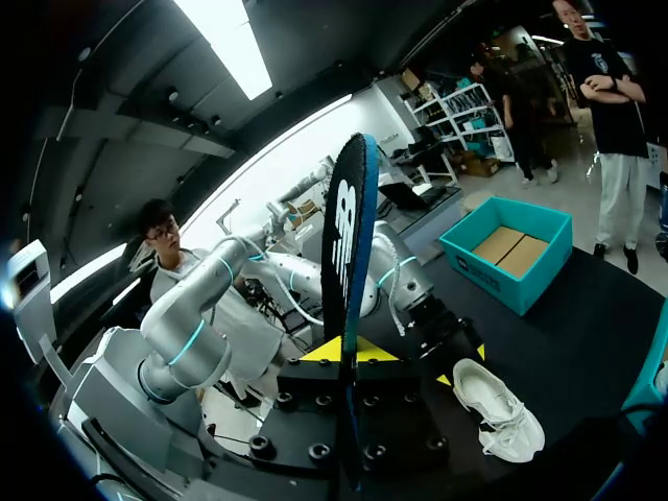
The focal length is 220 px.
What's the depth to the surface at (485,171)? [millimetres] 2815 millimetres
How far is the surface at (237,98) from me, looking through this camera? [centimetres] 269.1 centimetres
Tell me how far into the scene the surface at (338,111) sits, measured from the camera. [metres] 4.039 metres
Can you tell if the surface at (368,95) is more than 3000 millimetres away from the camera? yes
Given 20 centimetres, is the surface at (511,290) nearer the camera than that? no
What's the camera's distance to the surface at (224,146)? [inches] 132.4 inches
